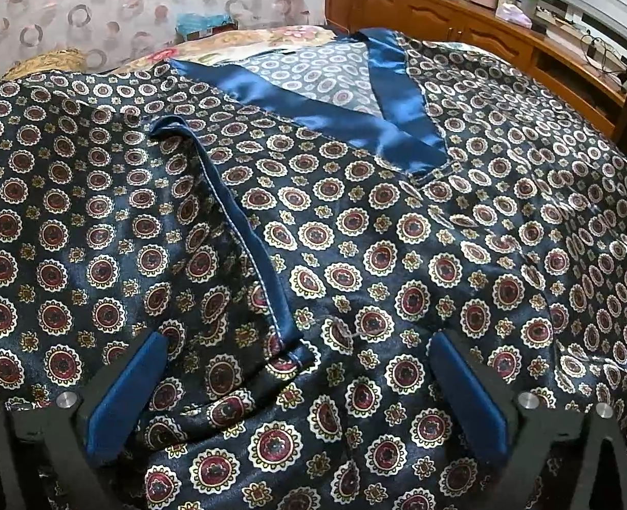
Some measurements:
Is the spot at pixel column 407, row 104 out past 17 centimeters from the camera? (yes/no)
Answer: yes
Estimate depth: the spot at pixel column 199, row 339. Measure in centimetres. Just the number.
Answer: 9.6
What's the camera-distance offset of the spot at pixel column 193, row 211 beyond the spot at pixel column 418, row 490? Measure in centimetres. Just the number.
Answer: 5.9
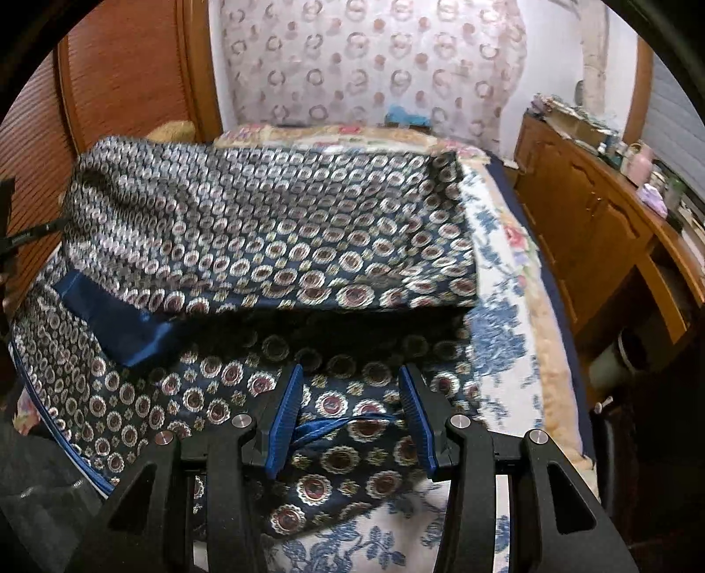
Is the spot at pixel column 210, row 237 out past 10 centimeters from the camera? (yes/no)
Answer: yes
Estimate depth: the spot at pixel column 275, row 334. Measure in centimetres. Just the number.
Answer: 18.0
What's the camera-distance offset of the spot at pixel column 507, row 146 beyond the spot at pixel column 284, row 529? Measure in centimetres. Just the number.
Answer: 155.5
